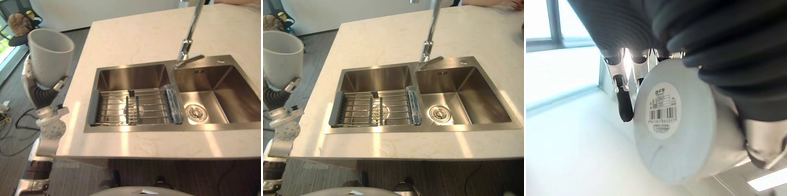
### How much larger is the depth of the barcode sticker @ <663, 107> than that of pixel <718, 112>, in inches?
1.3 inches

### How much larger is the depth of pixel <583, 177> than that of pixel <590, 6>, in inches?
47.0 inches

### How much larger is the depth of pixel <676, 117> than that of pixel <644, 19>, in inches?
1.2 inches

